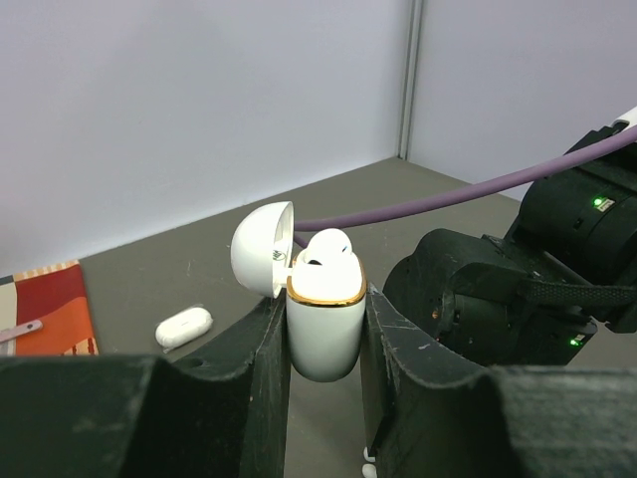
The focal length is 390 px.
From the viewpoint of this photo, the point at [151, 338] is 0.476 m away.
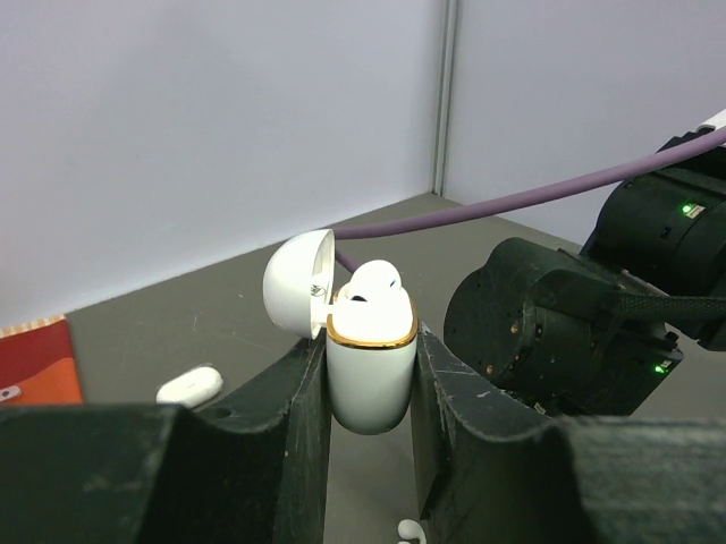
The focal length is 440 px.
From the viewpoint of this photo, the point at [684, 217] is 0.200 m away.
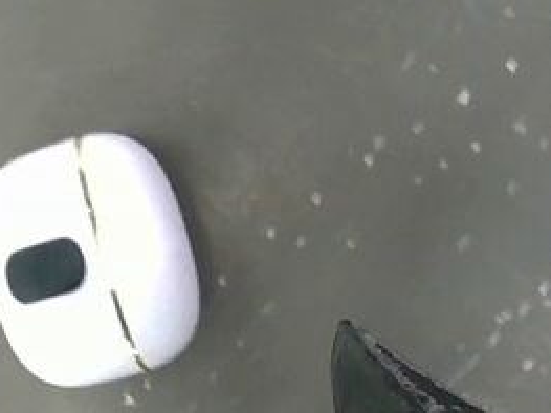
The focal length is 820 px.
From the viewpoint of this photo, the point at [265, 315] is 0.188 m away.
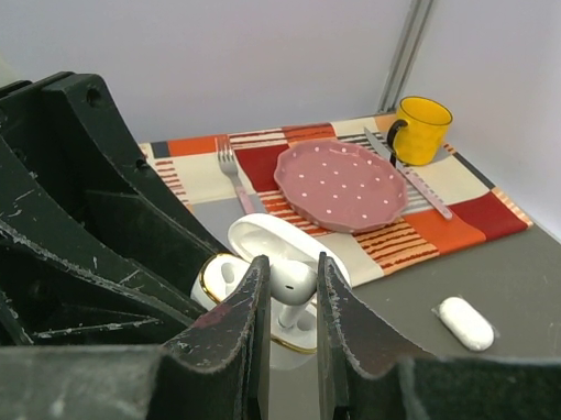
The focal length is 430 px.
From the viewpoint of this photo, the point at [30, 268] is 0.155 m away.
